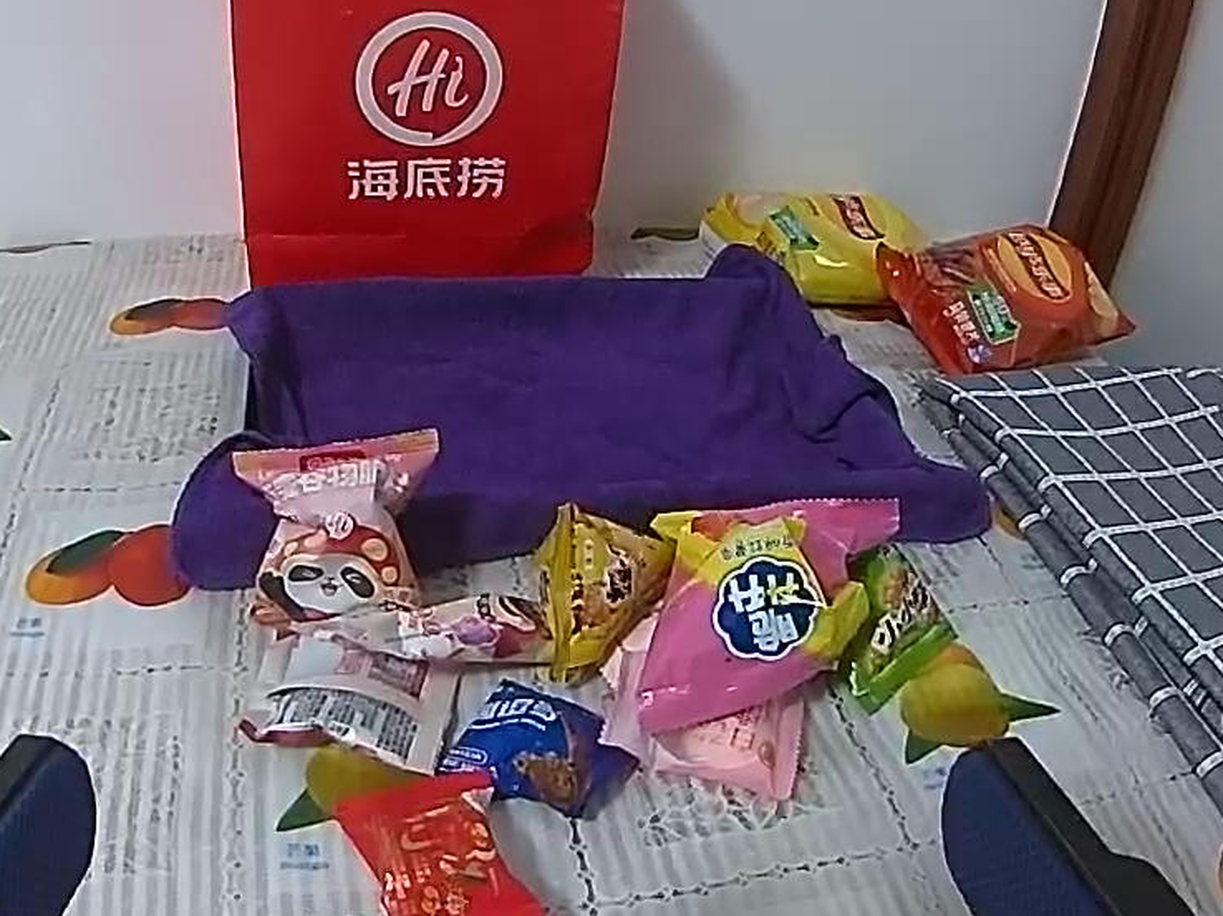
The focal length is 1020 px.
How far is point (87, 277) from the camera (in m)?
0.66
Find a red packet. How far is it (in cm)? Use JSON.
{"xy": [433, 855], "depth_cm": 31.2}
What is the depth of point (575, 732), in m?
0.37
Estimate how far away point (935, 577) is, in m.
0.48
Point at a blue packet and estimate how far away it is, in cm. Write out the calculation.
Location: (534, 742)
Edge pixels: (471, 720), (611, 784)
Span in pixels = √((611 − 471)² + (784 − 720)²) = 154 px
Physical span ≈ 5.7 cm
Depth = focal length × physical span / span in pixels = 1020 × 5.7 / 154 = 37.8 cm
